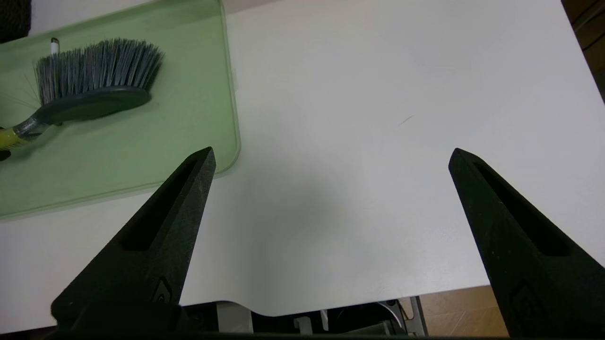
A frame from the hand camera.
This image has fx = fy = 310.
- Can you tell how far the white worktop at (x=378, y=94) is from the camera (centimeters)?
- about 36.5cm
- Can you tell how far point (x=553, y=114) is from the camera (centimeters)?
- about 33.1cm
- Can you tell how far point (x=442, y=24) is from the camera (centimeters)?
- about 37.1cm
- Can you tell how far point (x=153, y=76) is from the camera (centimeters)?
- about 41.6cm
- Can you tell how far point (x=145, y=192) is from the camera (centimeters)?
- about 38.6cm
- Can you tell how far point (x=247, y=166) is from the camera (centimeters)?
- about 37.2cm
